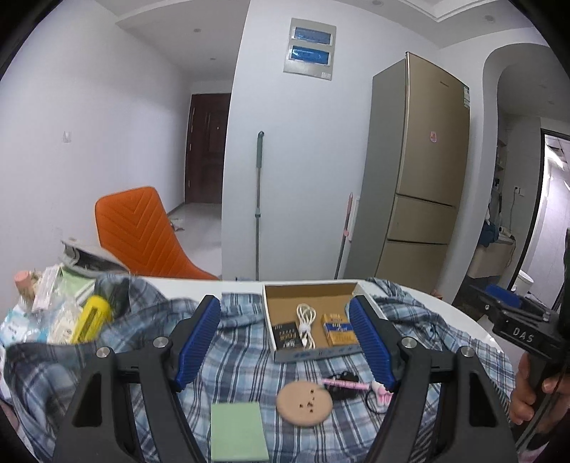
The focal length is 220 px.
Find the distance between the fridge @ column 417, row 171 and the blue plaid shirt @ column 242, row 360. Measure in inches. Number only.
44.4

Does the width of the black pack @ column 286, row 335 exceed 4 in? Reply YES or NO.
NO

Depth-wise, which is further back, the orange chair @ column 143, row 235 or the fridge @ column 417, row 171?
fridge

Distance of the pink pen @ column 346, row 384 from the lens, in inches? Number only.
10.4

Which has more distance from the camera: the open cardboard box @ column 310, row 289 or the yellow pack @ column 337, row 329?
open cardboard box

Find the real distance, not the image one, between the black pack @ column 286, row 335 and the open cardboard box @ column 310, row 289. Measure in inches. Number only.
6.3

